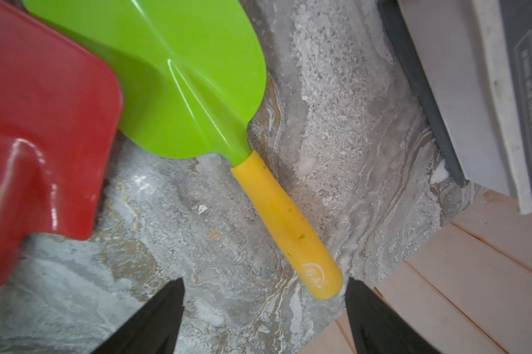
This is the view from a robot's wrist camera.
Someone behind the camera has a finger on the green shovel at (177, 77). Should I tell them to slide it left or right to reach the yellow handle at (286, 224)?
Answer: right
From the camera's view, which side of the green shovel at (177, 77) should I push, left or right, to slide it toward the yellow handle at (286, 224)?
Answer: left
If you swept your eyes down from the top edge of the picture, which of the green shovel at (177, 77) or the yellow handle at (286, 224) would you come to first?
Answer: the green shovel
